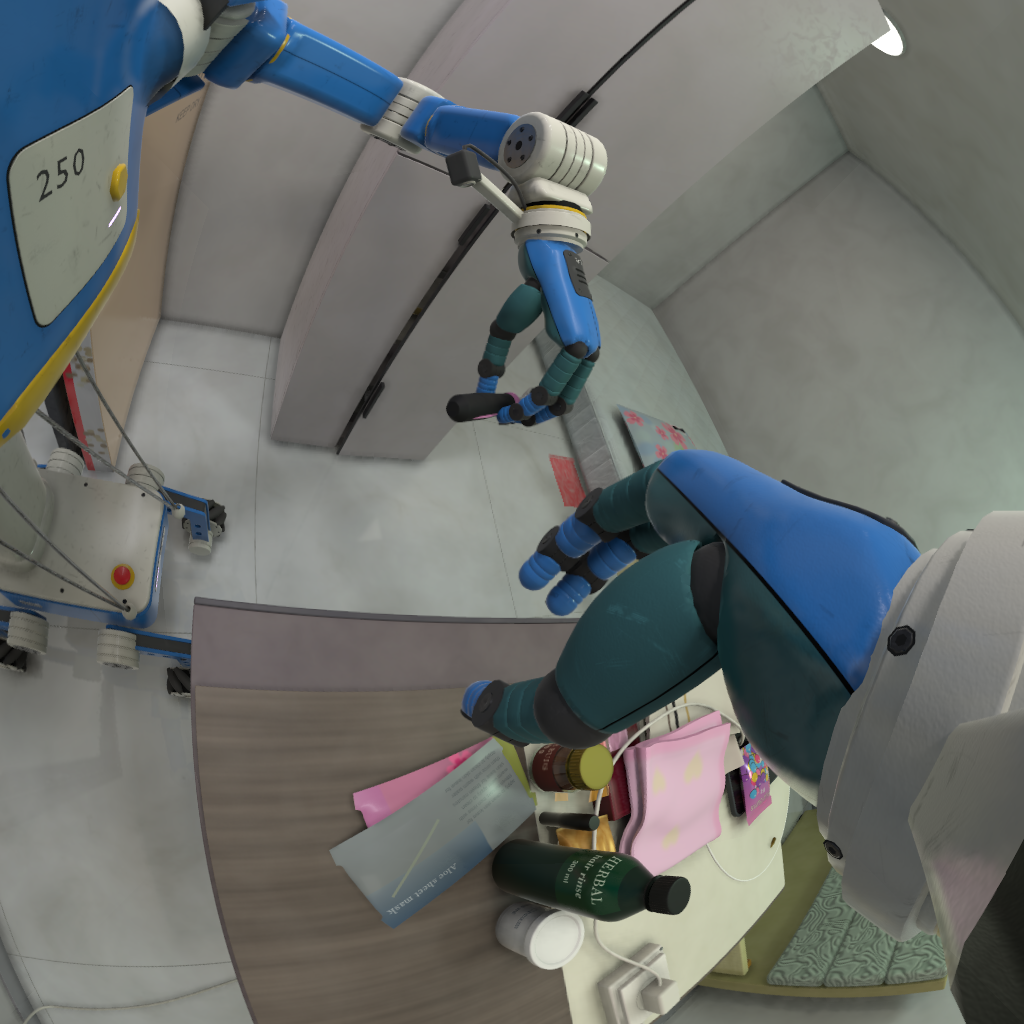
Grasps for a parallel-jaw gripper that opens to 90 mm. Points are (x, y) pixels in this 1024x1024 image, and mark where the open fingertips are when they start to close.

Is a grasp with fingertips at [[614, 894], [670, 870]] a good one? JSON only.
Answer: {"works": true}

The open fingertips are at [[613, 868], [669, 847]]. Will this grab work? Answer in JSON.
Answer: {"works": false, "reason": "slips"}

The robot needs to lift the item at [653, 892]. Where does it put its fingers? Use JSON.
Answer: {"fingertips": [[642, 928], [644, 853]]}

